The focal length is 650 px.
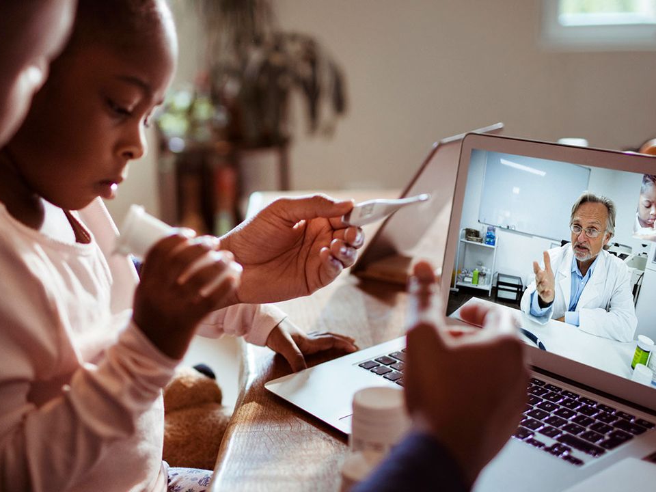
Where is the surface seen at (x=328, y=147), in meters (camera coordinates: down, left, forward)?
(-0.53, 0.00, 3.54)

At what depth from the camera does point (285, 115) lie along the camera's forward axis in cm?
322

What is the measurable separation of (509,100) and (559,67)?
258 millimetres

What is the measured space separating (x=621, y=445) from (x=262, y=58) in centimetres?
272

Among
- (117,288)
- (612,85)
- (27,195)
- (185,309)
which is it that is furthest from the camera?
(612,85)

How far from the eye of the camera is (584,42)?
2.97 meters

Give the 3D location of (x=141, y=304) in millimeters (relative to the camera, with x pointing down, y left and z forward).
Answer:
(52, 167, 577)

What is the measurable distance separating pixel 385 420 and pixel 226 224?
9.04 feet

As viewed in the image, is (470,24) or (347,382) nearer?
(347,382)

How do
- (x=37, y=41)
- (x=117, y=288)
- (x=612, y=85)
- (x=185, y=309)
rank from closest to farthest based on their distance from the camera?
(x=37, y=41) → (x=185, y=309) → (x=117, y=288) → (x=612, y=85)

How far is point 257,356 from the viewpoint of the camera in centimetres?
96

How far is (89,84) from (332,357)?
0.52 m

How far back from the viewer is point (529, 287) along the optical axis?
85 cm

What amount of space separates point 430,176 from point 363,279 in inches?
9.8

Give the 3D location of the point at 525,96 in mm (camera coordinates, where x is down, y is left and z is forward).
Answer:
(-706, -931, 3087)

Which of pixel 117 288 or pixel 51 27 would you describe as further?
pixel 117 288

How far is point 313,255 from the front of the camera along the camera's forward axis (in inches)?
38.1

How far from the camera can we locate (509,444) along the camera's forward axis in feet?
2.28

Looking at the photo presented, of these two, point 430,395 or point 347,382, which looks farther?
point 347,382

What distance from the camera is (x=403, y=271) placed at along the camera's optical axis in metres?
1.30

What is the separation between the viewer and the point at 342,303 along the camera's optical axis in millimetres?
1186

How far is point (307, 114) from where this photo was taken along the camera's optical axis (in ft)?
11.5

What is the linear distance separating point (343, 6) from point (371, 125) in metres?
0.61
